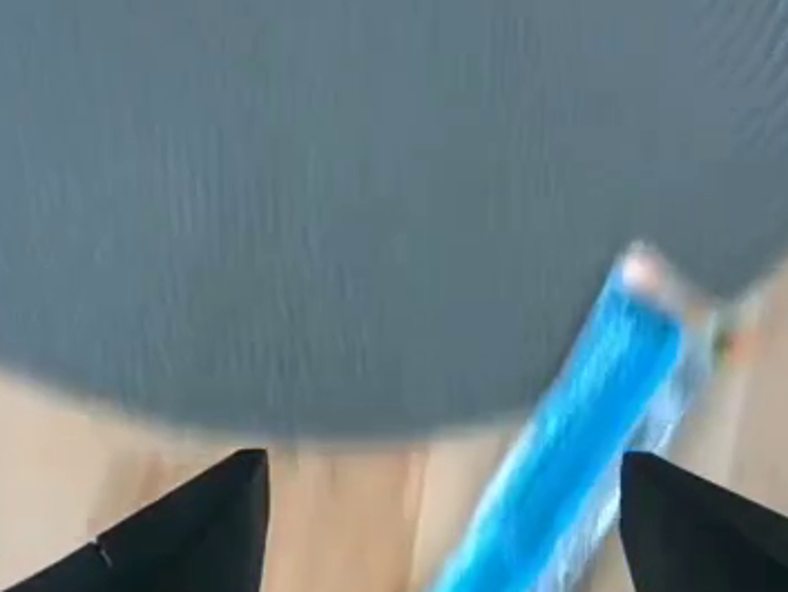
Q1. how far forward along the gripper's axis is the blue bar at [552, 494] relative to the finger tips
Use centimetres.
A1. It's 8 centimetres.

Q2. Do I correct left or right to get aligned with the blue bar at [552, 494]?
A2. Right, no doubt.

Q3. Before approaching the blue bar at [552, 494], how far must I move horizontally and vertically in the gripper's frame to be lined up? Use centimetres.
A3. Go 4 centimetres to the right and 5 centimetres down.

